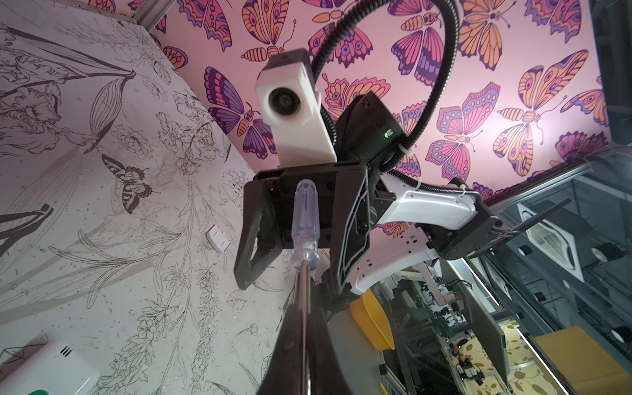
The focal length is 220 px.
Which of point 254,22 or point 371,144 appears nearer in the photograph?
point 371,144

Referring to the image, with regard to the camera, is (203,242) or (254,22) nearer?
(203,242)

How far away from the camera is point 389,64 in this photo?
2.014 feet

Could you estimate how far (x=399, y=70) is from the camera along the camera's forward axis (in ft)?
2.029

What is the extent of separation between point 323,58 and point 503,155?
822 mm

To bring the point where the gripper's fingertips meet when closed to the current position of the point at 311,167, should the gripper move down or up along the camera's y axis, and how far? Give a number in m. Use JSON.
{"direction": "up", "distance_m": 0.071}

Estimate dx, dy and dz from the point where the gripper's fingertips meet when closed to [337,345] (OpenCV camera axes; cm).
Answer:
(9.6, 35.1, 53.2)

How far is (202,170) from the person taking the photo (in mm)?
499

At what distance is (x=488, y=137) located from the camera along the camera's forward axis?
67.8 centimetres

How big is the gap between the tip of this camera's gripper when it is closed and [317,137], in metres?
0.121

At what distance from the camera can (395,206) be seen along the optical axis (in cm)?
31.4

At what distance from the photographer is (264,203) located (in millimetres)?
173

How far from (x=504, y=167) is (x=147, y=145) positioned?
0.983 m

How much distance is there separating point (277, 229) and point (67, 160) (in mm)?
298

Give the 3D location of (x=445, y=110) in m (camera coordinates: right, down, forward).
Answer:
(0.420, -0.228, 0.654)

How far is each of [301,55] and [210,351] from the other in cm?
37.4

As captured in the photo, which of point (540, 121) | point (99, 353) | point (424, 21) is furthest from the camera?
point (540, 121)

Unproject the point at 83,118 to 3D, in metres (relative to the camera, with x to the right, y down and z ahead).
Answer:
(-0.323, -0.102, 0.325)

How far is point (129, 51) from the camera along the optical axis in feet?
1.575

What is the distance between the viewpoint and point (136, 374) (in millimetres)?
243

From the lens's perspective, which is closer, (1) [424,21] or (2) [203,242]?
(2) [203,242]

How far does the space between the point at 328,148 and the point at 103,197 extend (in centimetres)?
31.3

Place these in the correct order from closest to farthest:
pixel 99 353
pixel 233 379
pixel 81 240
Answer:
pixel 99 353 → pixel 81 240 → pixel 233 379

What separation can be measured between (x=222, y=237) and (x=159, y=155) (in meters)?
0.184

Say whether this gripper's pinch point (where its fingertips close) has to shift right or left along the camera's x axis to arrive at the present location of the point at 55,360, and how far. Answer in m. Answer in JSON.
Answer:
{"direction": "left", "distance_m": 0.212}

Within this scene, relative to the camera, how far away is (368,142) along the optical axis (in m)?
0.233

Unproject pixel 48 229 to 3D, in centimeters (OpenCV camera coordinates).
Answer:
(-27.2, 3.7, 23.7)
